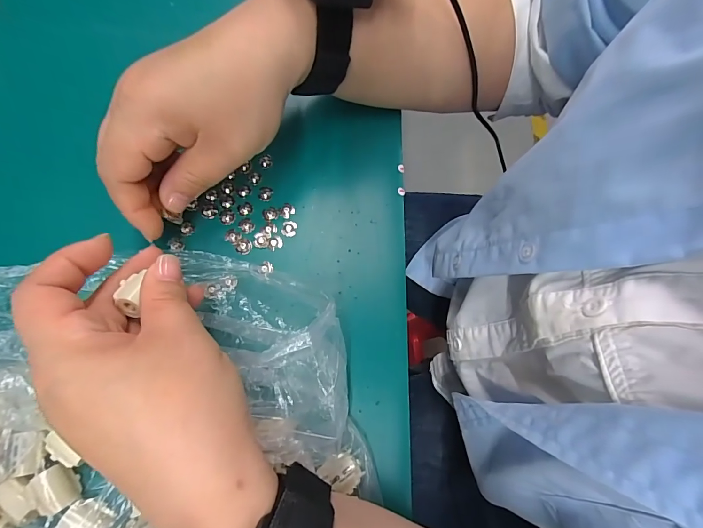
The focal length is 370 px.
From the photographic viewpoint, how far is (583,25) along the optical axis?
223 mm

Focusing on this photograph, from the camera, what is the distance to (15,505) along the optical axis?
0.180 m

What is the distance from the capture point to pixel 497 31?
0.253m

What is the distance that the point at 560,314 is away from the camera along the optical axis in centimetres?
18.5

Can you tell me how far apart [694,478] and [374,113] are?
25.2 cm

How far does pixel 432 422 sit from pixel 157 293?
35.6 cm

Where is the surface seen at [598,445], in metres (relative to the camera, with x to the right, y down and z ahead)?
(0.104, 0.076, 0.150)

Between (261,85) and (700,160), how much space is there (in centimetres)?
19.3

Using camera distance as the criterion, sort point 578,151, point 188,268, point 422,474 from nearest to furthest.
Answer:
1. point 578,151
2. point 188,268
3. point 422,474

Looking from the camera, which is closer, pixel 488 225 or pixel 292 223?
pixel 292 223

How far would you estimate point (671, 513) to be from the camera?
0.405 ft

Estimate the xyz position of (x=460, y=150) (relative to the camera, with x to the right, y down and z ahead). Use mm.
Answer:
(166, -171, 565)

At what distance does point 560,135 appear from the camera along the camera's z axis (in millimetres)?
200

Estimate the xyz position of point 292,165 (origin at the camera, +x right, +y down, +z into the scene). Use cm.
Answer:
(-4.0, -6.7, 25.7)

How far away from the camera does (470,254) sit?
0.923 feet

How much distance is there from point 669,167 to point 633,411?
10.1cm

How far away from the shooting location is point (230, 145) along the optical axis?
196 millimetres

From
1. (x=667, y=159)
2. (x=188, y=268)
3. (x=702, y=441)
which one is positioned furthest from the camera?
(x=188, y=268)

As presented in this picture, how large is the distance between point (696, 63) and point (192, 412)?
230 mm

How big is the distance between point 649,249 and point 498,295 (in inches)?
4.56

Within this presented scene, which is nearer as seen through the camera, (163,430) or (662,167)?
(163,430)

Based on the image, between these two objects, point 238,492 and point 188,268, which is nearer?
point 238,492

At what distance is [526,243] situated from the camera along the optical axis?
0.703 feet
